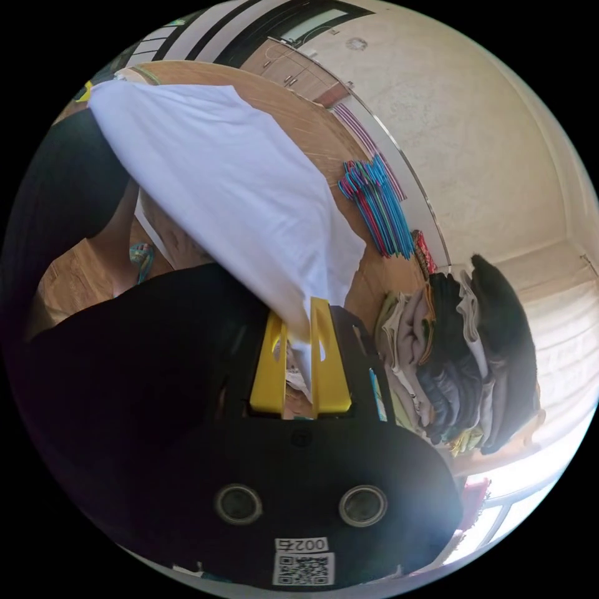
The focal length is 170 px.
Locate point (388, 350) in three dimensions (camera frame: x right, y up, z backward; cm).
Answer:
(20.9, -11.1, -38.0)

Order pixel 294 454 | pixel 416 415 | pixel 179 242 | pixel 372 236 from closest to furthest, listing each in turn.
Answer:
pixel 294 454
pixel 179 242
pixel 416 415
pixel 372 236

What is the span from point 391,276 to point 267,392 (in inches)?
29.65

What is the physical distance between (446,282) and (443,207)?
6.287 feet

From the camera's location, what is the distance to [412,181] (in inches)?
56.65

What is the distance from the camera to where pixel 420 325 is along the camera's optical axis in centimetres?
36.1

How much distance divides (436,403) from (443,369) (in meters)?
0.108

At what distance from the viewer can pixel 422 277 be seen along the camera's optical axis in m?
1.561

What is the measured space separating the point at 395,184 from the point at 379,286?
1826 mm

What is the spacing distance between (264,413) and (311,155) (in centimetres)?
62.9

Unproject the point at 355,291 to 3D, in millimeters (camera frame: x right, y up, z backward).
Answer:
(130, 31, -408)

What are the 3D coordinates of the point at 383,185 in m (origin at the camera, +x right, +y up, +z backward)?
(0.287, 0.414, -0.490)

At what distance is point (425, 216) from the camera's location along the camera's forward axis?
5.276 feet

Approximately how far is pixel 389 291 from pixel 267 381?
0.649 meters

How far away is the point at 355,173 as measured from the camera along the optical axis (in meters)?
0.447

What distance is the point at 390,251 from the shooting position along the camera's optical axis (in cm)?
57.8

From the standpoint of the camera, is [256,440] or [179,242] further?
[179,242]

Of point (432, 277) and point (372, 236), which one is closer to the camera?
point (432, 277)

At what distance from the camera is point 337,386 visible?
66 mm

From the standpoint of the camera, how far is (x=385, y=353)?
14.71 inches

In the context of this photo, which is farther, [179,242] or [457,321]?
[179,242]

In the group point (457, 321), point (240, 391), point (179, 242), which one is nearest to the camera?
point (240, 391)

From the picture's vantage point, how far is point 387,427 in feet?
0.150
